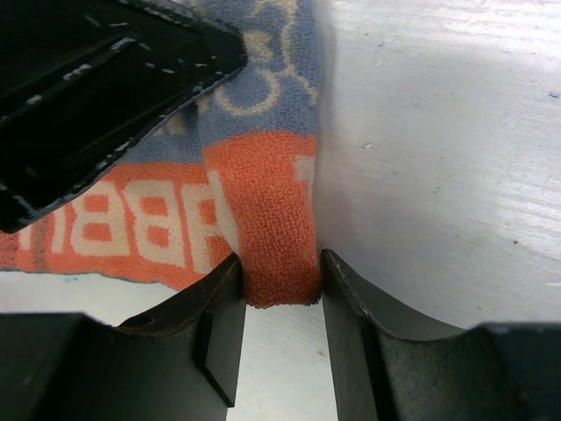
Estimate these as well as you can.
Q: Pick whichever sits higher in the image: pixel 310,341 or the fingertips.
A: the fingertips
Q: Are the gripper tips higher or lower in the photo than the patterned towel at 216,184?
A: lower
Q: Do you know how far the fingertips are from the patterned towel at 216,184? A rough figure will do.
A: roughly 4 cm
